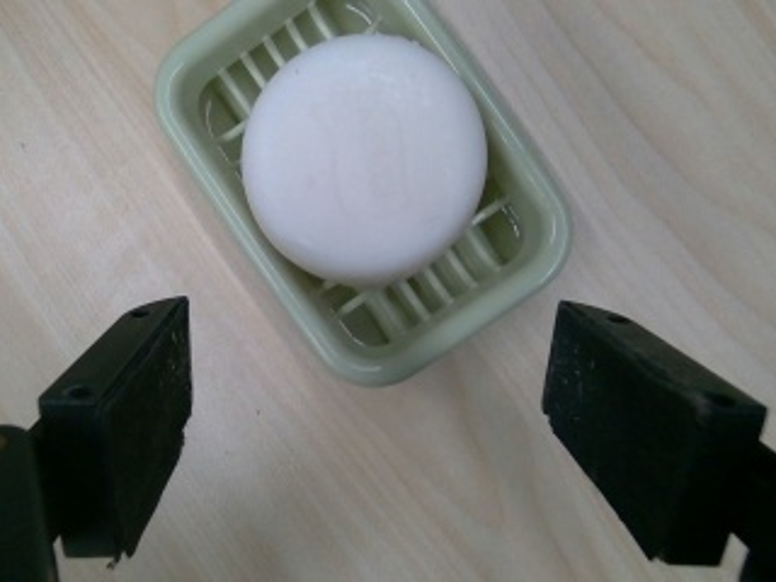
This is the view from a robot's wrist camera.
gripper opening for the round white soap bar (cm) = 6
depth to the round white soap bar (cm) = 13
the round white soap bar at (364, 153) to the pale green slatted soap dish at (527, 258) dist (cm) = 6
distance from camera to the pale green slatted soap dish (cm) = 15
